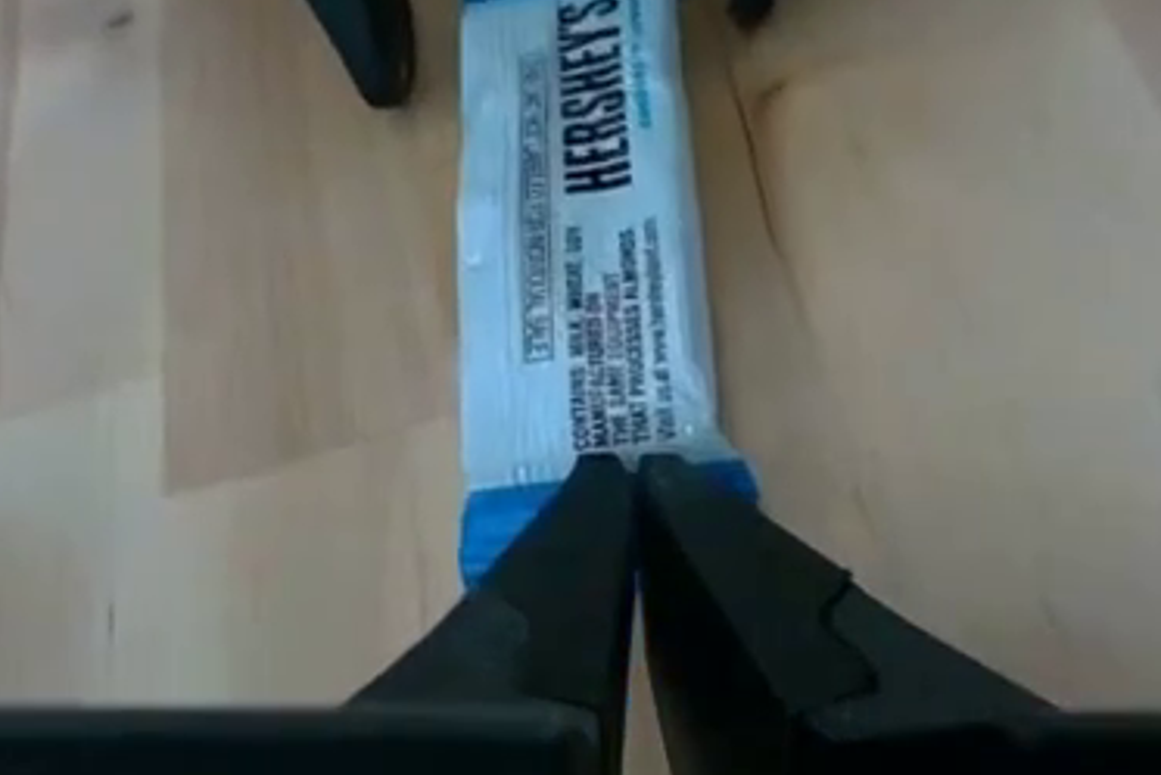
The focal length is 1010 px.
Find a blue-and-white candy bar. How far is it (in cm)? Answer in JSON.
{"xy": [583, 219], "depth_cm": 12.3}
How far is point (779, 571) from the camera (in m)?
0.077
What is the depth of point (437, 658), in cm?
6.4
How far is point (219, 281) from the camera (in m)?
0.148
